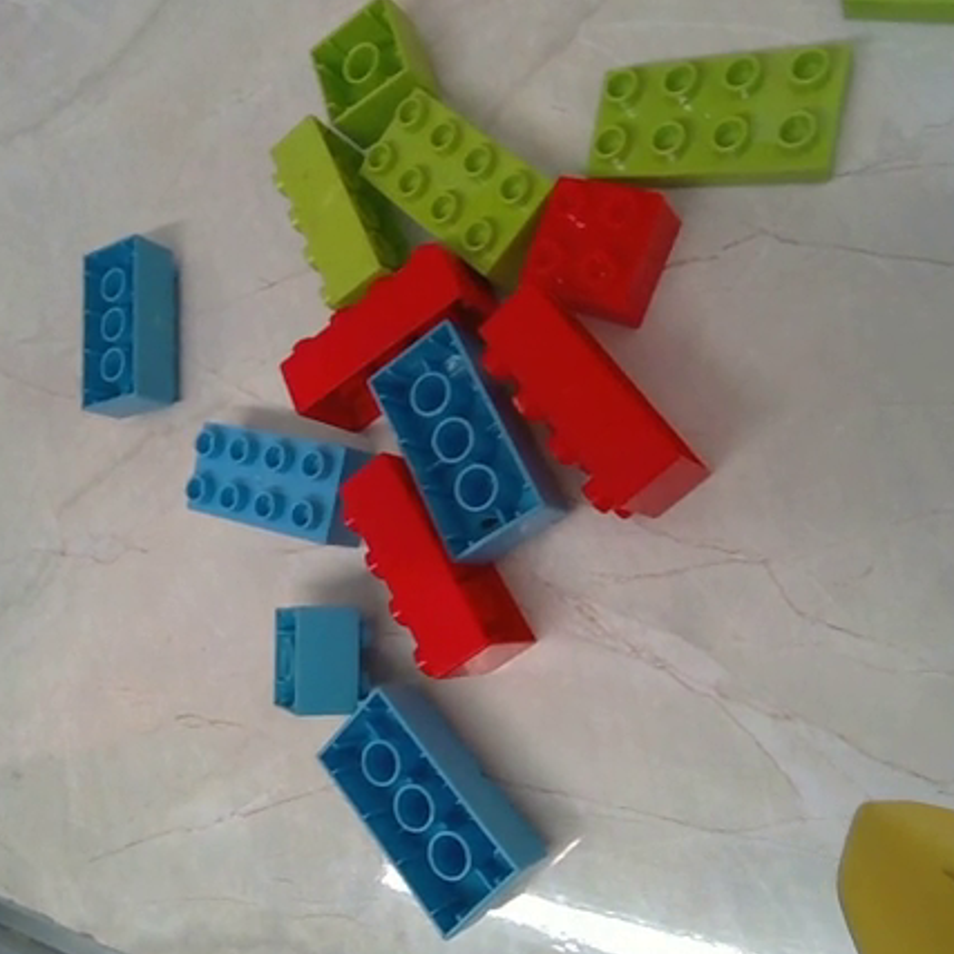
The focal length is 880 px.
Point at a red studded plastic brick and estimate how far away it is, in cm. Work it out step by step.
Pixel: (459, 608)
Endpoints: (371, 460), (488, 671)
Apparent size = √((488 − 371)² + (671 − 460)²) = 241 px
Actual size ≈ 6.8 cm
Depth = focal length × actual size ÷ apparent size = 880 × 6.8 ÷ 241 = 24.8 cm
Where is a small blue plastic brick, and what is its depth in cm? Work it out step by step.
Pixel: (439, 818)
Endpoints: (357, 710), (502, 898)
Apparent size = √((502 − 357)² + (898 − 710)²) = 237 px
Actual size ≈ 6.5 cm
Depth = focal length × actual size ÷ apparent size = 880 × 6.5 ÷ 237 = 24.1 cm
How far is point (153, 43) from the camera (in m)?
0.373
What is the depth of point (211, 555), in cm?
32.6
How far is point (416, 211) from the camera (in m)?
0.266
